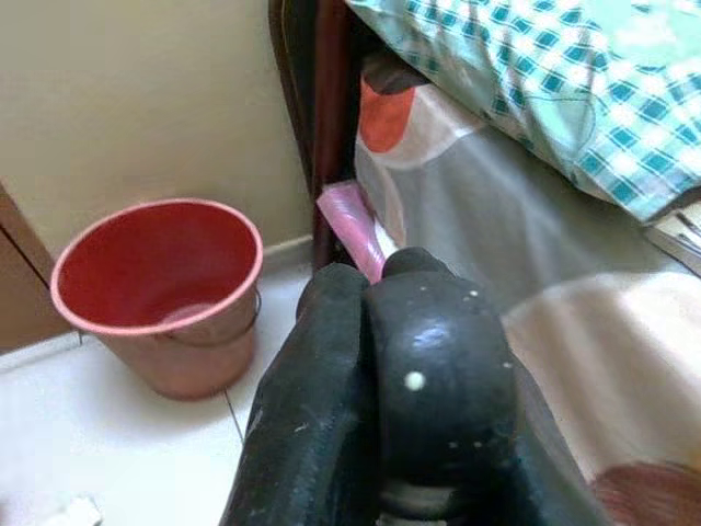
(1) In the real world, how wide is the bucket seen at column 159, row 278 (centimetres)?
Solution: 32.2 centimetres
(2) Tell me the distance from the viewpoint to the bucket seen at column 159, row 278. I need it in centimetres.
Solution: 80.4 centimetres
